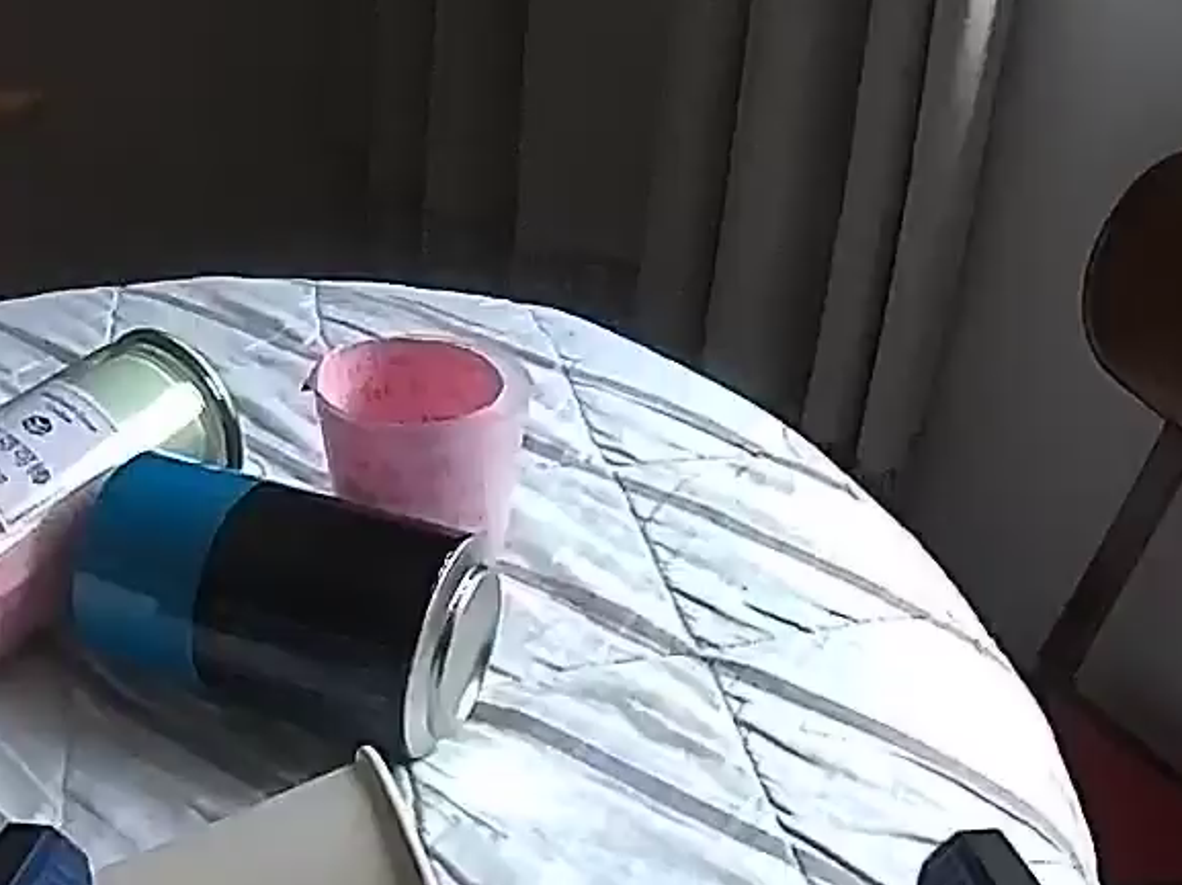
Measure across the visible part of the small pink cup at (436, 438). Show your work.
True size ~ 6.4 cm
Edges: (317, 415), (518, 455)
Size in pixels = sqrt((518 - 317)**2 + (455 - 415)**2) = 205 px
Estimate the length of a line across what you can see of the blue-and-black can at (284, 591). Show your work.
True size ~ 6.4 cm
Edges: (246, 707), (317, 493)
Size in pixels = sqrt((317 - 246)**2 + (707 - 493)**2) = 225 px
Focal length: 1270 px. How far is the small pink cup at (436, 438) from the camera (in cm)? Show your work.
Depth = focal length * true size / size in pixels = 1270 * 6.4 / 205 = 39.6 cm
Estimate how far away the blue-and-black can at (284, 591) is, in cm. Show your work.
Depth = focal length * true size / size in pixels = 1270 * 6.4 / 225 = 36.1 cm
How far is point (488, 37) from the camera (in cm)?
122.9
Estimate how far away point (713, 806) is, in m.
0.35
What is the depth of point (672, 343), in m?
1.12
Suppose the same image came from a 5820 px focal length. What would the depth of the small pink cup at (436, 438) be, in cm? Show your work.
Depth = focal length * true size / size in pixels = 5820 * 6.4 / 205 = 181.7 cm
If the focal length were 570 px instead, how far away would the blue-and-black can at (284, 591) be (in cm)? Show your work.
Depth = focal length * true size / size in pixels = 570 * 6.4 / 225 = 16.2 cm
